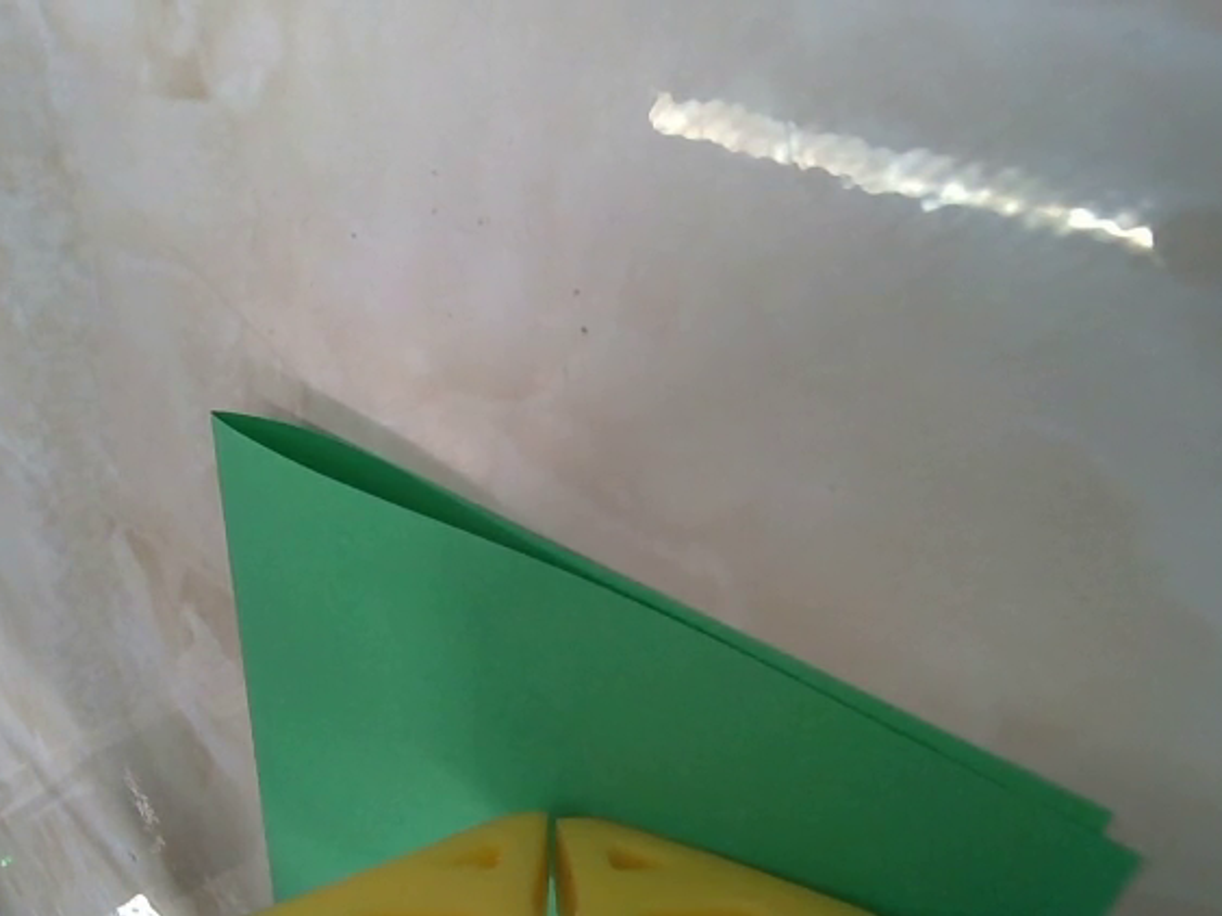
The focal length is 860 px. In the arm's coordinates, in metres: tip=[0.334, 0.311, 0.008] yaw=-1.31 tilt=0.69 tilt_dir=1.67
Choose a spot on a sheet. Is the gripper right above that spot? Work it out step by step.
Sheet: pixel (515, 695)
Spot straight below the gripper: (563, 851)
Offset right in the image ≈ -0.004 m
Offset up in the image ≈ 0.020 m
Image right, in the arm's axes = (cos(yaw), sin(yaw)) = (cos(-1.31), sin(-1.31)) = (0.258, -0.966)
Image up, in the arm's axes = (-sin(yaw), cos(yaw)) = (0.966, 0.258)
Move = offset right × image right + offset up × image up = -0.004 × (0.258, -0.966) + 0.020 × (0.966, 0.258) = (0.018, 0.009) m
Target = tip + move = (0.334, 0.311) + (0.018, 0.009) = (0.352, 0.320) m
Length of the move = √(0.018² + 0.009²) = 0.02012 m
Lined up (within 0.02 m)? 0.02012 ≥ 0.02, so no
